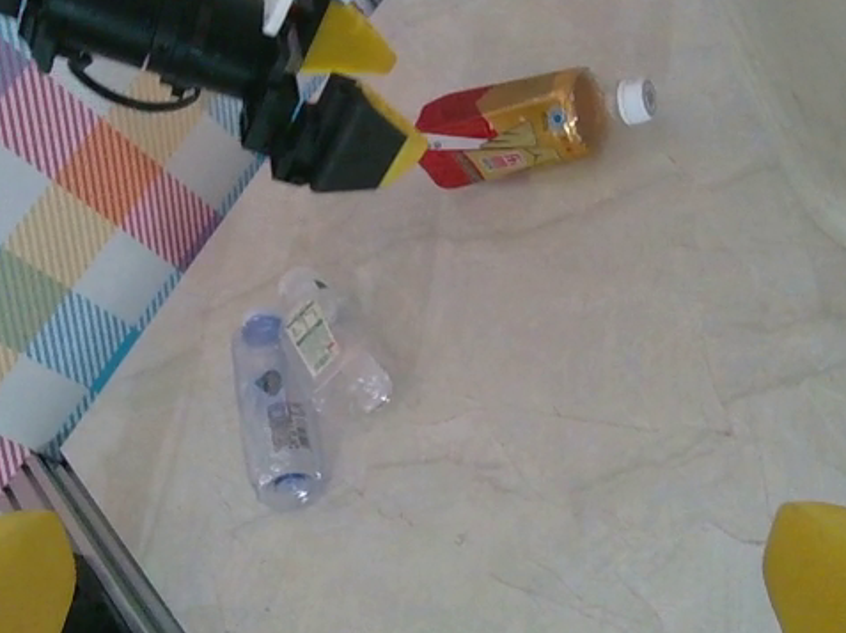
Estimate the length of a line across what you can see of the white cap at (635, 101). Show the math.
True size ~ 3.0 cm
Edge pixels: (635, 78), (635, 125)
Size in the image = 125 - 78 = 47 px
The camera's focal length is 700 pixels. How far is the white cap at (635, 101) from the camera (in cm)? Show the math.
Distance from the camera = focal length * true size / size in the image = 700 * 3.0 / 47 = 44.7 cm
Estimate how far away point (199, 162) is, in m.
0.852
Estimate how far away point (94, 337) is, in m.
0.809
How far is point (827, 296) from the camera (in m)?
0.358
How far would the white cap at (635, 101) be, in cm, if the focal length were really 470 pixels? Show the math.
Distance from the camera = focal length * true size / size in the image = 470 * 3.0 / 47 = 30.0 cm
